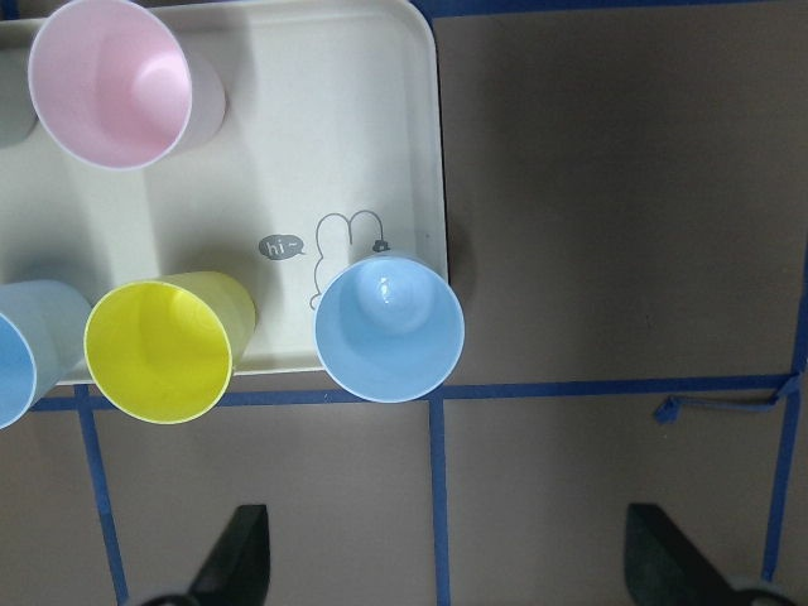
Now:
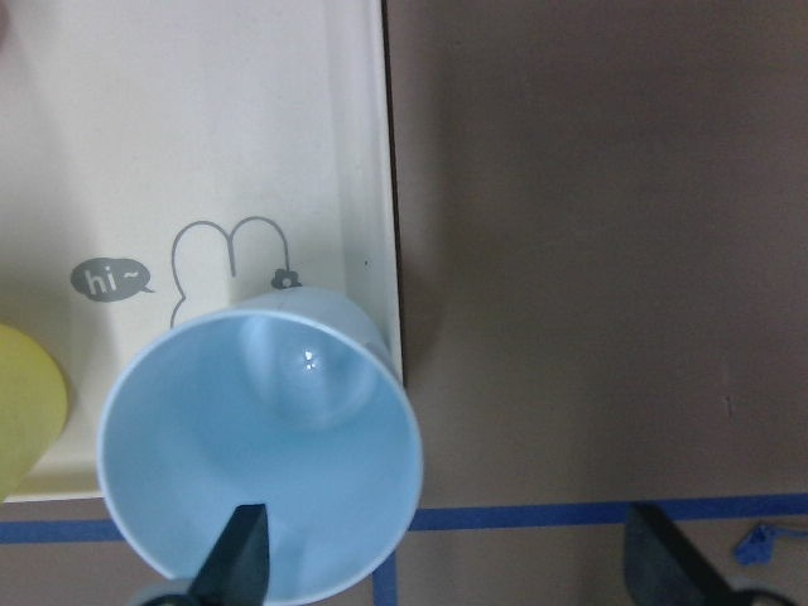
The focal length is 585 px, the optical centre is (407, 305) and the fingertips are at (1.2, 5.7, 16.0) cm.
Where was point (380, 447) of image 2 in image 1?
[439, 336]
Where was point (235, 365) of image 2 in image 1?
[354, 295]
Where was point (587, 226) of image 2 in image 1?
[559, 213]
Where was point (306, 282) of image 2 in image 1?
[392, 247]
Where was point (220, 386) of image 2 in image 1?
[349, 306]
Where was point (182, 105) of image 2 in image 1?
[324, 148]
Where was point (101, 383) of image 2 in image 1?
[273, 307]
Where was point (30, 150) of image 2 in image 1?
[239, 174]
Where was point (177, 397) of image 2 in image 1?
[334, 308]
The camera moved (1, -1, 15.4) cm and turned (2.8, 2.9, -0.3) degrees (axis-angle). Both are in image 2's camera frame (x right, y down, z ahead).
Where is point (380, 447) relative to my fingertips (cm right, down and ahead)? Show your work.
Match in image 1: (439, 336)
Lens distortion: small
Corrected for the turn = (439, 336) rotated by (-2.8, -2.9, 0.3) degrees = (409, 365)
Disparity in y = 365 - 447 = -82 px
Pixels from centre = 365 - 305 = 60 px
Depth = (focal length * move down - pixels from centre * move ahead) / disparity = (585 * (-1) - 60 * 15.4) / (-82) = (-585 - 924) / (-82) = -1509 / (-82) = 18.4 cm
Right of the camera = (x - centre x) * depth / focal length = (380 - 407) * 18.4 / 585 = -0.8 cm
Down from the camera = (y - centre y) * depth / focal length = (447 - 305) * 18.4 / 585 = 4.5 cm
Offset = (right, down, depth) - fingertips = (-0.8, 4.5, 18.4) - (1.2, 5.7, 16.0) = (-2.0, -1.2, 2.4) cm
If I closed now, would that point be between the fingertips? no
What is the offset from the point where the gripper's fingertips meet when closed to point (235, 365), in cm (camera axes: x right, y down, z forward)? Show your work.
Match in image 1: (354, 295)
Lens distortion: small
Corrected for the turn = (354, 295) rotated by (-2.8, -2.9, 0.3) degrees = (324, 323)
Disparity in x = 324 - 235 = 89 px
Pixels from centre = 324 - 407 = -83 px
Depth = (focal length * move right - pixels from centre * move ahead) / disparity = (585 * 1 - (-83) * 15.4) / 89 = (585 - (-1278.2)) / 89 = 1863.2 / 89 = 20.9 cm
Right of the camera = (x - centre x) * depth / focal length = (235 - 407) * 20.9 / 585 = -6.1 cm
Down from the camera = (y - centre y) * depth / focal length = (365 - 305) * 20.9 / 585 = 2.1 cm
Offset = (right, down, depth) - fingertips = (-6.1, 2.1, 20.9) - (1.2, 5.7, 16.0) = (-7.3, -3.6, 4.9) cm
If I closed now, would that point be between the fingertips? no
